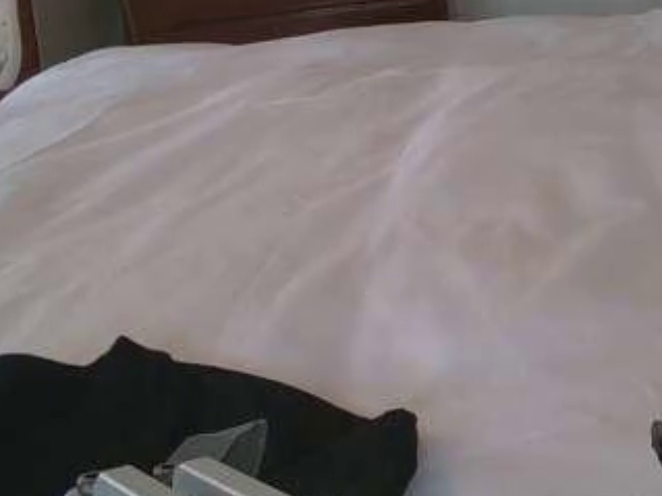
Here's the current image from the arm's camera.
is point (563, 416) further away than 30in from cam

No

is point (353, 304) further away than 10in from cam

Yes

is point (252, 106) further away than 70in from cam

No

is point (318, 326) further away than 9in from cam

Yes

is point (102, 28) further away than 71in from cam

Yes

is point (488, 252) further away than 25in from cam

No

